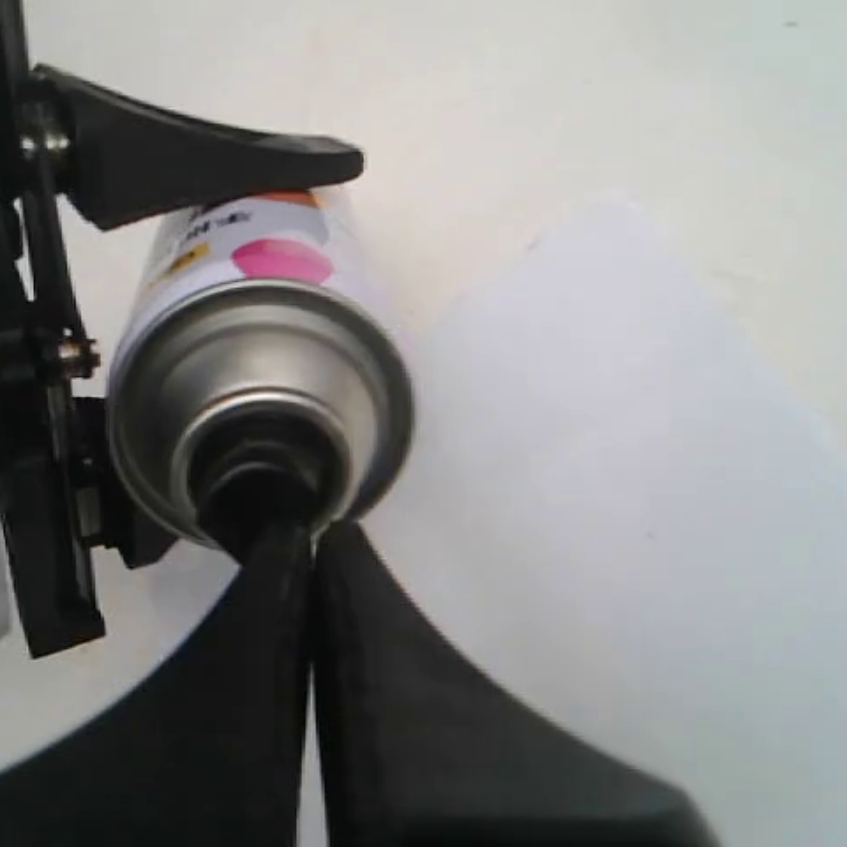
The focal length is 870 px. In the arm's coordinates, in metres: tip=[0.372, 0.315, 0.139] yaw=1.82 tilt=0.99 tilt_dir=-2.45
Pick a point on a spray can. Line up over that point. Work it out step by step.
Spray can: at (269, 397)
Spot straight below the gripper: (606, 749)
Offset right in the picture: about -0.006 m
Offset up in the picture: about 0.037 m
Picture right, in the arm's axes = (cos(yaw), sin(yaw)) = (cos(1.82), sin(1.82)) = (-0.247, 0.969)
Picture up, in the arm's axes = (-sin(yaw), cos(yaw)) = (-0.969, -0.247)
Move = offset right * picture right + offset up * picture up = -0.006 * (-0.247, 0.969) + 0.037 * (-0.969, -0.247) = (-0.034, -0.015) m
Target = tip + move = (0.372, 0.315) + (-0.034, -0.015) = (0.338, 0.300) m
Distance to move = sqrt((-0.034)^2 + (-0.015)^2) = 0.037 m
Lined up already (within 0.02 m)? 0.037 >= 0.02, so no
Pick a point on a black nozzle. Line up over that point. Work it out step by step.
Black nozzle: at (251, 473)
Spot straight below the gripper: (606, 749)
Offset right in the picture: about -0.008 m
Offset up in the picture: about 0.024 m
Picture right, in the arm's axes = (cos(yaw), sin(yaw)) = (cos(1.82), sin(1.82)) = (-0.247, 0.969)
Picture up, in the arm's axes = (-sin(yaw), cos(yaw)) = (-0.969, -0.247)
Move = offset right * picture right + offset up * picture up = -0.008 * (-0.247, 0.969) + 0.024 * (-0.969, -0.247) = (-0.021, -0.014) m
Target = tip + move = (0.372, 0.315) + (-0.021, -0.014) = (0.351, 0.301) m
Distance to move = sqrt((-0.021)^2 + (-0.014)^2) = 0.025 m
Lined up already (within 0.02 m)? 0.025 >= 0.02, so no
